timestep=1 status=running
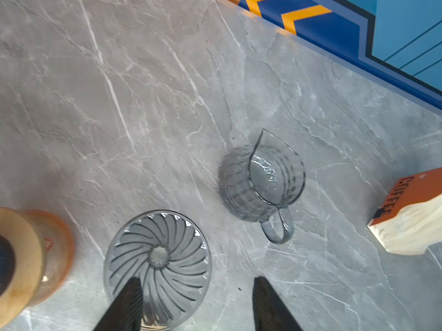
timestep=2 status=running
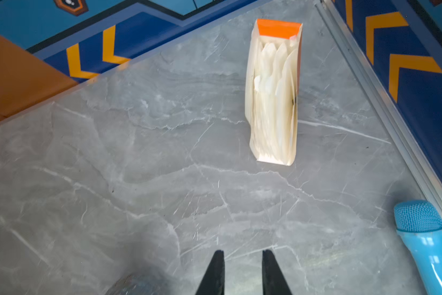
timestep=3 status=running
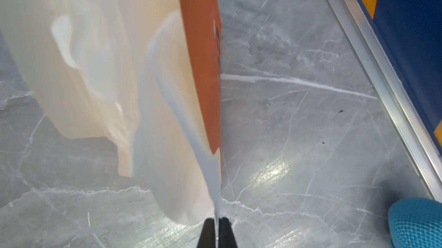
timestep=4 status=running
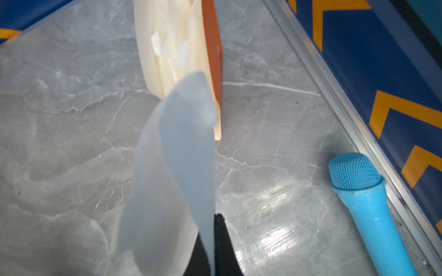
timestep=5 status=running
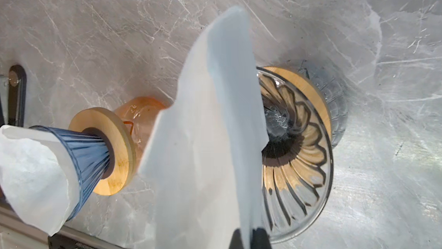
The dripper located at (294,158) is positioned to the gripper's right.
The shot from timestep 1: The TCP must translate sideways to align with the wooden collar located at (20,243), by sixteen centimetres left.
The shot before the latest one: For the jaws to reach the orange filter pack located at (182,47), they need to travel three centimetres left, nine centimetres up and eight centimetres forward.
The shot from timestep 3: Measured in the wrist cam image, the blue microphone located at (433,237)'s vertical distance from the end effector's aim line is four centimetres down.
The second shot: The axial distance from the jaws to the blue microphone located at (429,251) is eight centimetres.
